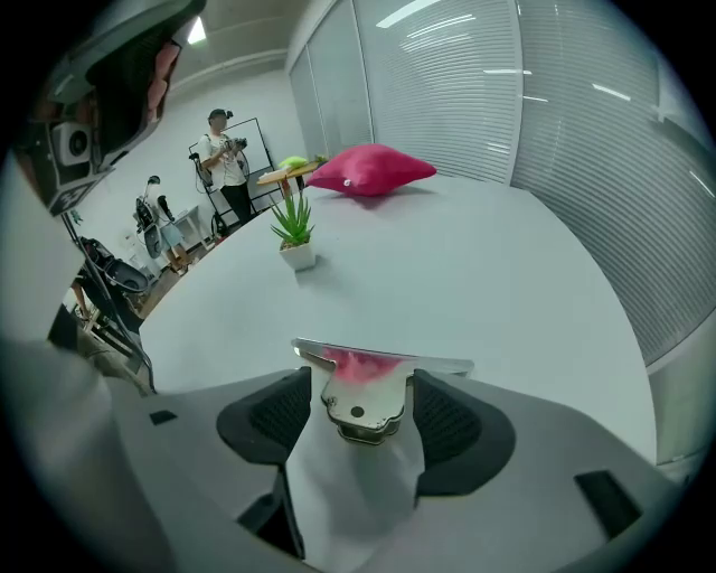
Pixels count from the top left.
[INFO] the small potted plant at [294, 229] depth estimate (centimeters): 23.4
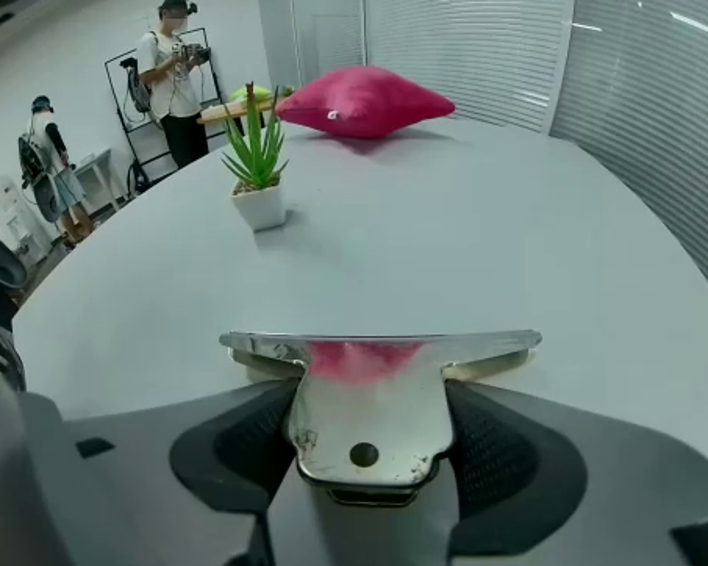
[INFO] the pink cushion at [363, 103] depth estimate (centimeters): 33.7
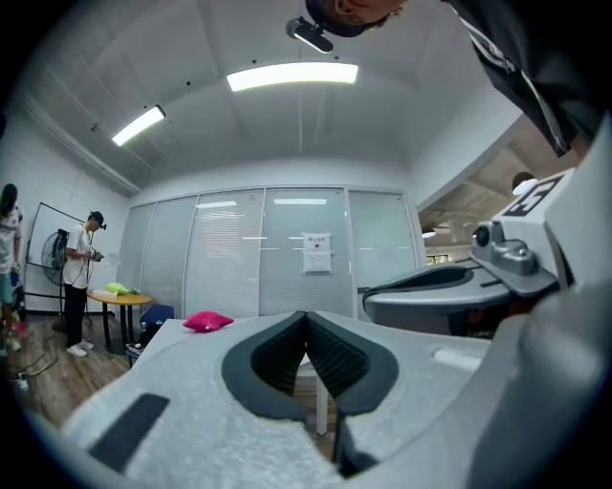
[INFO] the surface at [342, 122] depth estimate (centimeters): 203.8
